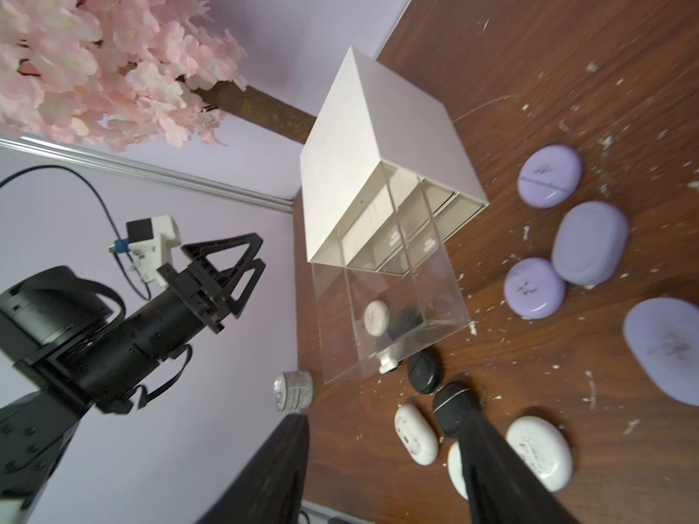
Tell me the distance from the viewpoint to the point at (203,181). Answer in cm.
Roughly 88.6 cm from the viewpoint.
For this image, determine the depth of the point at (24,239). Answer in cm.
Roughly 65.3 cm.
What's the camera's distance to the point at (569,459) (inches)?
Estimated at 8.0 in.
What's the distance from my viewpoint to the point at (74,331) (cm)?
The depth is 28.6 cm.
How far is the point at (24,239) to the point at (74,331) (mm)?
Approximately 563 mm.
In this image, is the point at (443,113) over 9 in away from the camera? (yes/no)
Yes
